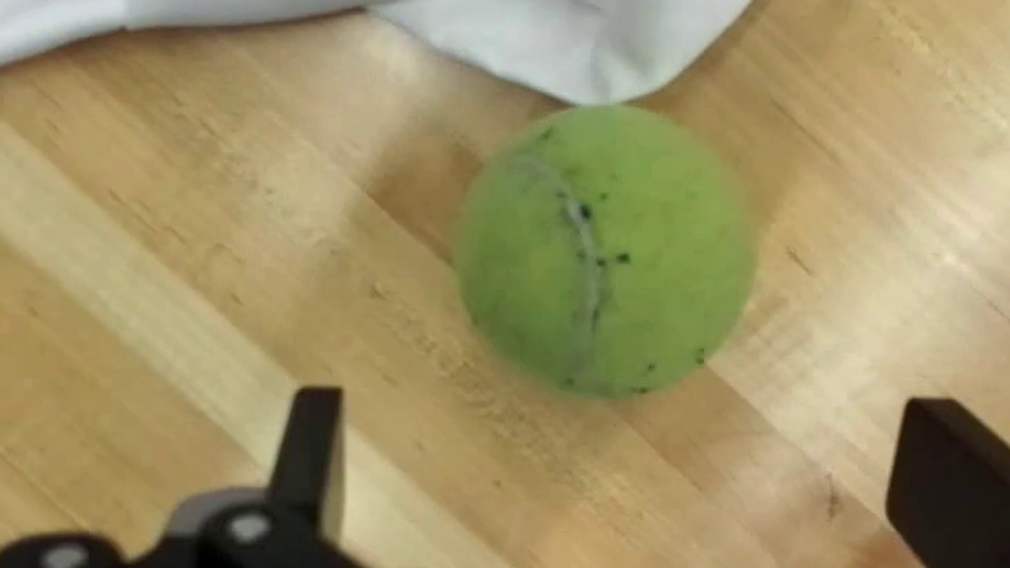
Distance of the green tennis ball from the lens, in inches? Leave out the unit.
7

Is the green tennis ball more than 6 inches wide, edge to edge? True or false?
False.

